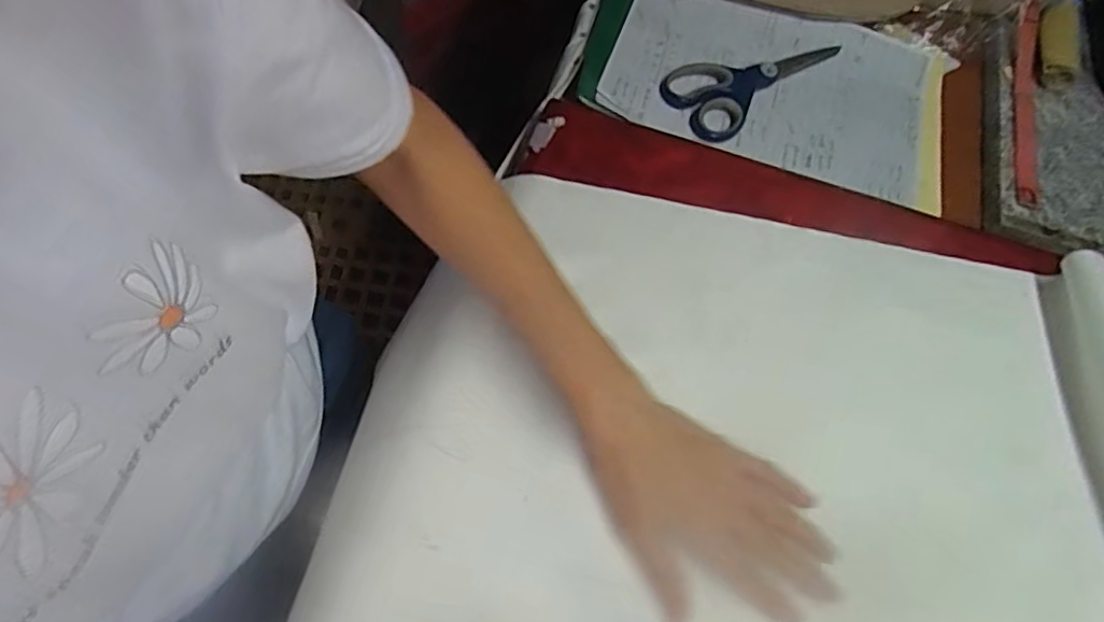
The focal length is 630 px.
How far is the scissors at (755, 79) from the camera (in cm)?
57.9
